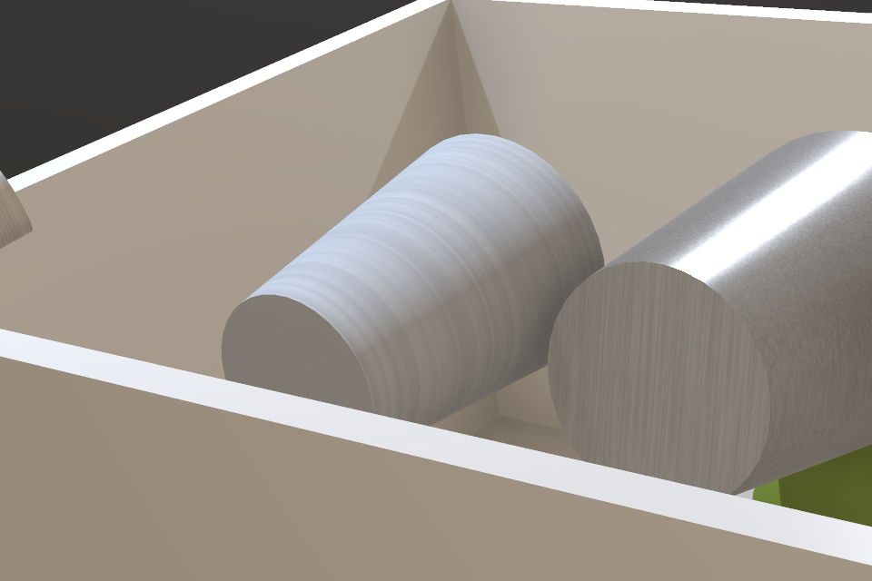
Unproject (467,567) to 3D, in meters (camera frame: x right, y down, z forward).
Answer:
(0.006, 0.052, 0.352)

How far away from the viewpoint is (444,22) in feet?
2.205

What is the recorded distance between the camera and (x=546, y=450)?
705mm

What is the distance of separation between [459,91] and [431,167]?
8.61 inches

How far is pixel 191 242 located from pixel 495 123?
0.147 metres

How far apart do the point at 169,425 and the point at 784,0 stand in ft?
2.468

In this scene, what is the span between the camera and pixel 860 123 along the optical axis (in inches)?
23.44

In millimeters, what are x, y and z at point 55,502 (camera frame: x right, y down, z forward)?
(-85, 48, 424)

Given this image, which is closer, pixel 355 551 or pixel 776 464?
pixel 355 551

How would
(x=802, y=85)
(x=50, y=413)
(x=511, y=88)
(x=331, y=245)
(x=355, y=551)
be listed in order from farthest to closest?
1. (x=511, y=88)
2. (x=802, y=85)
3. (x=331, y=245)
4. (x=50, y=413)
5. (x=355, y=551)

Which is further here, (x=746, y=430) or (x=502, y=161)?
(x=502, y=161)

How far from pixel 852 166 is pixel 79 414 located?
0.685 ft

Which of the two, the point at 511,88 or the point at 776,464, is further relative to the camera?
the point at 511,88

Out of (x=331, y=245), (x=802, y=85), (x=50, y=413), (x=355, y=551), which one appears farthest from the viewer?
(x=802, y=85)

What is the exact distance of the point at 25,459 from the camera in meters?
0.425

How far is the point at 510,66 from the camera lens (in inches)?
26.35

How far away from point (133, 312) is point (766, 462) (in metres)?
0.217

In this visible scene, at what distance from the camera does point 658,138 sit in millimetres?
643

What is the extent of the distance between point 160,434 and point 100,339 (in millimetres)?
171

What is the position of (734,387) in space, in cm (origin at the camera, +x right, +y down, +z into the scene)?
(6.8, 2.2, 42.7)

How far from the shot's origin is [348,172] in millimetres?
640

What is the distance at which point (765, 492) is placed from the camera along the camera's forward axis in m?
0.546

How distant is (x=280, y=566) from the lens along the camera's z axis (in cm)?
38.5
